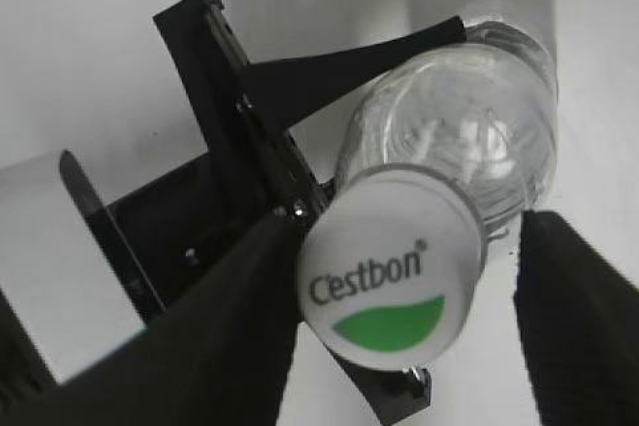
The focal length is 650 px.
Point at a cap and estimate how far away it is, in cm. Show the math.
Pixel: (388, 287)
Edge pixels: (355, 363), (425, 168)
Apparent size = sqrt((425 - 355)**2 + (363 - 168)**2) = 207 px
Real size ~ 3.8 cm
Depth = focal length * real size / apparent size = 650 * 3.8 / 207 = 11.9 cm
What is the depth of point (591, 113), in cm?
27.1
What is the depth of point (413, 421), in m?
0.339
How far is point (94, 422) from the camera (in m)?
0.062
